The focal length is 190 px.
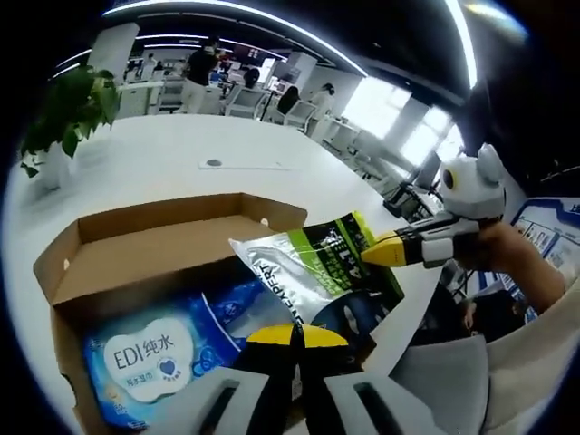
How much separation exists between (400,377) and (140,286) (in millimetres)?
377

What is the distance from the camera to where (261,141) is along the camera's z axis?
2.252ft

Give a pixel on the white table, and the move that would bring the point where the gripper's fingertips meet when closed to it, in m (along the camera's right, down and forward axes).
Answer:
(181, 154), offset (-0.318, -0.275, 0.291)

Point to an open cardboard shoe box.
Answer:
[163, 213]

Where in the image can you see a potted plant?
(68, 108)

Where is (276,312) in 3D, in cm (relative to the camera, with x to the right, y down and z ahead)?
(-2.4, 8.2, 19.5)

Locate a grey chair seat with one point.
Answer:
(444, 381)

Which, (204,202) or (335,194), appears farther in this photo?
(335,194)

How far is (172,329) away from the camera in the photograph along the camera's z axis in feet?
0.44

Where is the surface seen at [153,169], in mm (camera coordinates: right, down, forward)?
(-343, -159, 333)

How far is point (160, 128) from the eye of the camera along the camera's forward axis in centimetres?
48.7

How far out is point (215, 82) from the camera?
10.140 feet

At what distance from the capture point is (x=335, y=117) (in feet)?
13.45

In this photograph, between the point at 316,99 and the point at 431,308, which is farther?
the point at 316,99

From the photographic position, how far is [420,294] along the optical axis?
41.4 centimetres

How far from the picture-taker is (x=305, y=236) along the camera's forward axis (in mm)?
181

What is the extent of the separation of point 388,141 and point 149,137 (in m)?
4.70

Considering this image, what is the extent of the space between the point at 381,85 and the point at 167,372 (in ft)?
18.68

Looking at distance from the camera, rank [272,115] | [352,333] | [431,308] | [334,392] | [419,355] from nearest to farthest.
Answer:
[334,392], [352,333], [419,355], [431,308], [272,115]

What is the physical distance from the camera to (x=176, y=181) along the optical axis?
33.9 cm

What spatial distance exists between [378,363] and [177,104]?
3.03 m
